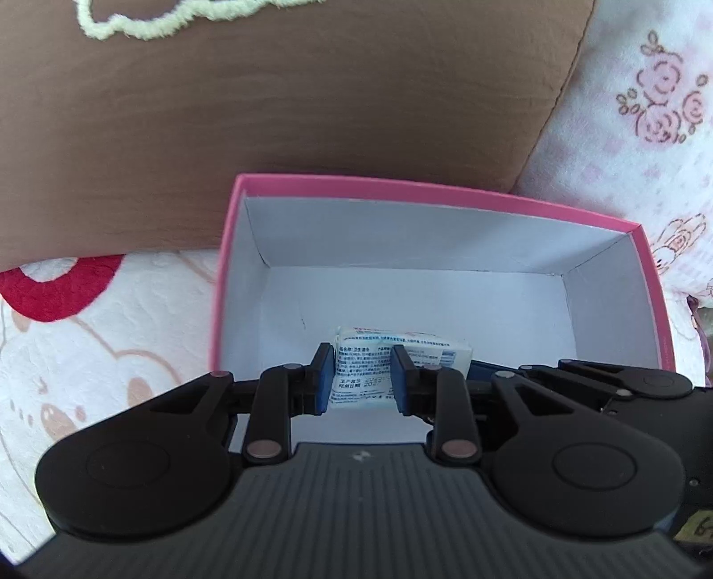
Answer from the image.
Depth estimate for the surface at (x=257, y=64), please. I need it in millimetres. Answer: Around 112 millimeters
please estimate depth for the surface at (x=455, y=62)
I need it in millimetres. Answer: Around 120 millimeters
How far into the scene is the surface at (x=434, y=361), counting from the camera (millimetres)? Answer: Around 168 millimeters
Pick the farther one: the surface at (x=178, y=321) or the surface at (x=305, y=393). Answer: The surface at (x=178, y=321)
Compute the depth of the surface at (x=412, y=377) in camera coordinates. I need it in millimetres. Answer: Around 111 millimeters
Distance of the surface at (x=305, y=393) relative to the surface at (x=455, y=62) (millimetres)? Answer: Around 145 millimeters
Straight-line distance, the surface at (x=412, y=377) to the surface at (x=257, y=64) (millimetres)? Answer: Around 136 millimeters
